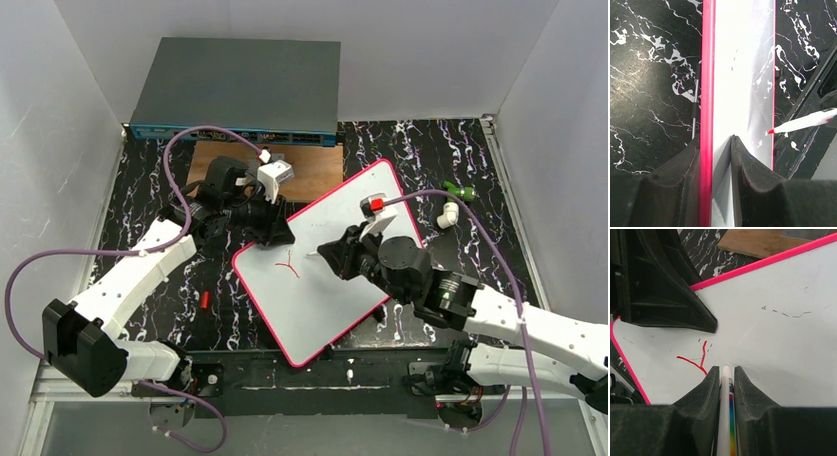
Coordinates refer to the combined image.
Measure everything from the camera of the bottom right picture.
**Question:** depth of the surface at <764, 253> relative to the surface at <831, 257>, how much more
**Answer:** 31.1 centimeters

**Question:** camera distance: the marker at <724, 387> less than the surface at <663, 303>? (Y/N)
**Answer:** Y

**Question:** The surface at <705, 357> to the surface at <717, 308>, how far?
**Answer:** 5.9 centimeters

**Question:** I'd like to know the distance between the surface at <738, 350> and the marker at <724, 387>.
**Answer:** 9.3 centimeters

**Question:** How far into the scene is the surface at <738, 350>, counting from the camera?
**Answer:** 21.8 centimeters

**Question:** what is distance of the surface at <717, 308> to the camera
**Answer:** 20.5 centimeters

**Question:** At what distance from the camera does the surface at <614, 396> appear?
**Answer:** 46.2 centimeters

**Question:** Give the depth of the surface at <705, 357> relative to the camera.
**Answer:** 23.1 centimeters

